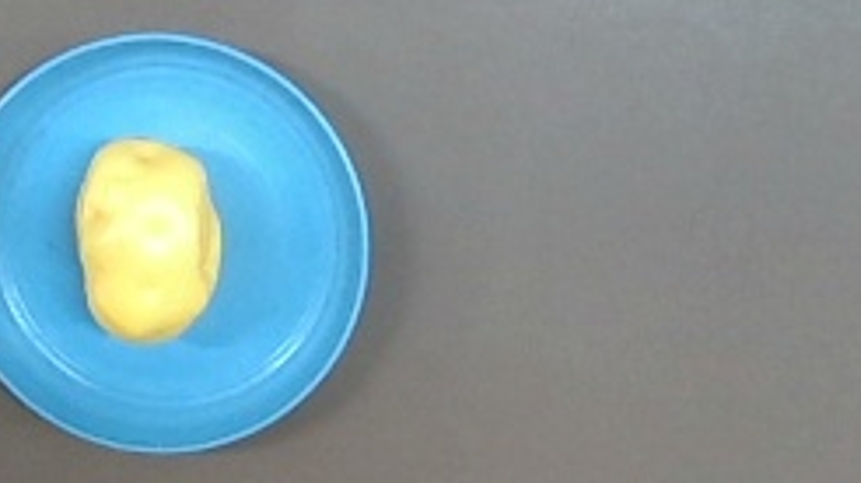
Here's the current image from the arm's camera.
the potato located at 145,239 size along longest axis (millimeters): 91
the plate located at 295,253 to the potato located at 145,239 dist (millimeters): 79
width (the potato located at 145,239) (millimeters): 63
